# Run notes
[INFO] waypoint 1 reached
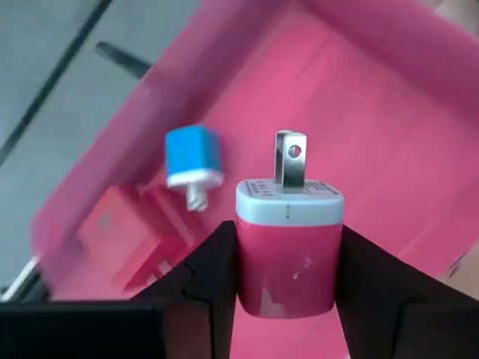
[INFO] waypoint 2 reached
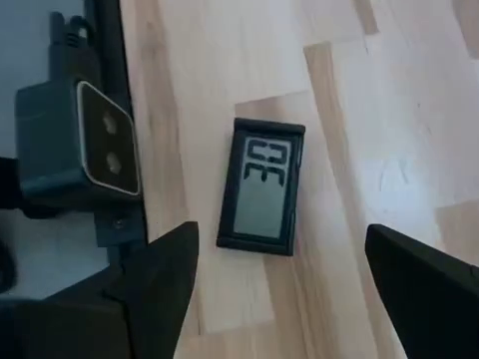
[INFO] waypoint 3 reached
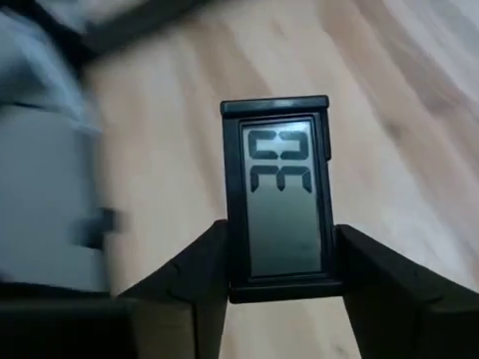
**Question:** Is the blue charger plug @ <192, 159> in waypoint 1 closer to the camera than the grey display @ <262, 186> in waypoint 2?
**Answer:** No.

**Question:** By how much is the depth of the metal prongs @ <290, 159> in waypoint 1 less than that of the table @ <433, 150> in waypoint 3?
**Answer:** 21.0 cm.

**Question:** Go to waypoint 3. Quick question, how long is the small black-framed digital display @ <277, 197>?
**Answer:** 6.5 cm.

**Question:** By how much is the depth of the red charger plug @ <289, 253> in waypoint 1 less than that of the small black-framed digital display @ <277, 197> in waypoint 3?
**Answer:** 2.2 cm.

